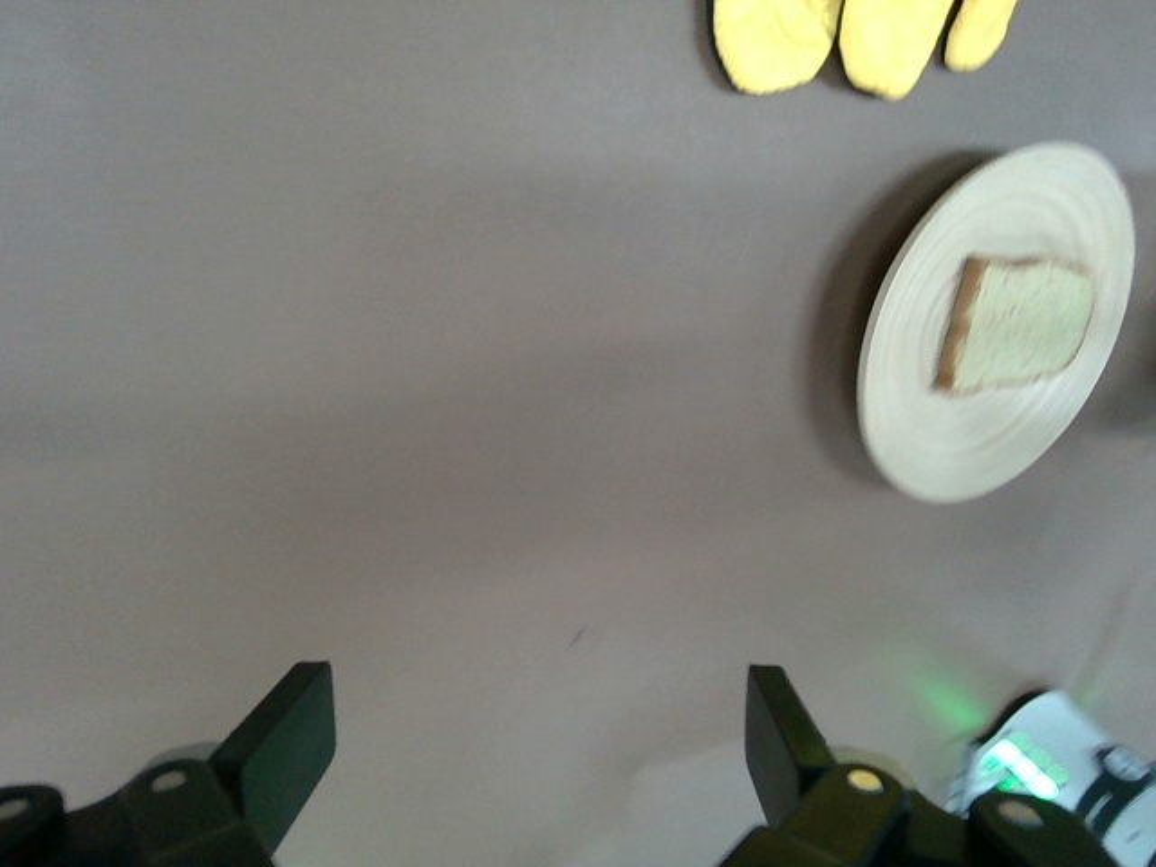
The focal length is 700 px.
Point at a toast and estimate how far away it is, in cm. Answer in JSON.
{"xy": [1021, 326], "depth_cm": 59.6}
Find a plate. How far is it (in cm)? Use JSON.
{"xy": [940, 434], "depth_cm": 62.6}
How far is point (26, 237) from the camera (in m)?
0.342
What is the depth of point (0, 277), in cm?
34.4
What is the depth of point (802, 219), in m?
0.511
